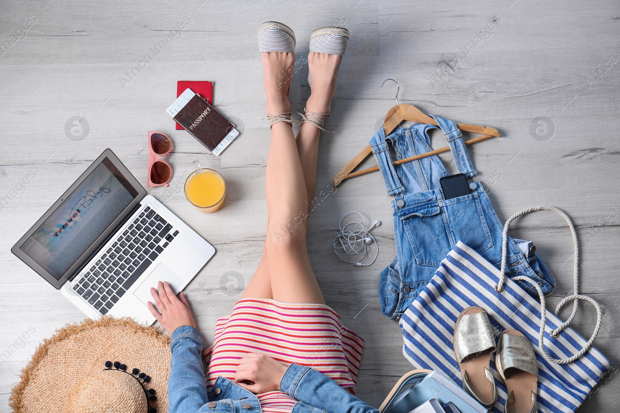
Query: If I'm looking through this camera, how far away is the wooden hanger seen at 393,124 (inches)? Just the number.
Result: 43.5
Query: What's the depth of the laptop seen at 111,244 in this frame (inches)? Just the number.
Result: 39.8
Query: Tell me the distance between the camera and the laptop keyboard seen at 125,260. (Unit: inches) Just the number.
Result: 39.9
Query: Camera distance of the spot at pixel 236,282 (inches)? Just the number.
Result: 41.7
